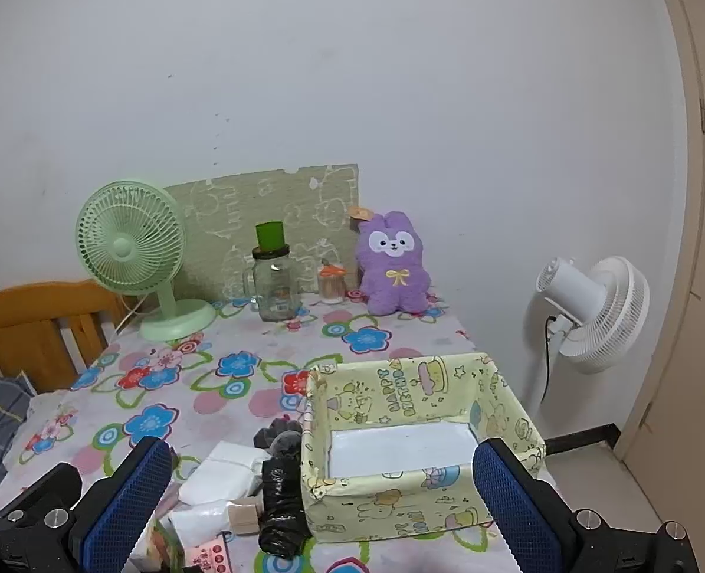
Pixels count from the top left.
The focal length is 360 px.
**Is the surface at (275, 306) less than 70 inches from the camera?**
Yes.

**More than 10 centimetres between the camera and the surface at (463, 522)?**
Yes.

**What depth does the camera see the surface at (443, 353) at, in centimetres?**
About 56.3 centimetres.

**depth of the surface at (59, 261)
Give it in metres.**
About 0.731 metres.

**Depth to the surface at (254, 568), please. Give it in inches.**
About 9.3 inches.

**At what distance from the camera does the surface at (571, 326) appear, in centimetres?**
About 73.3 centimetres.

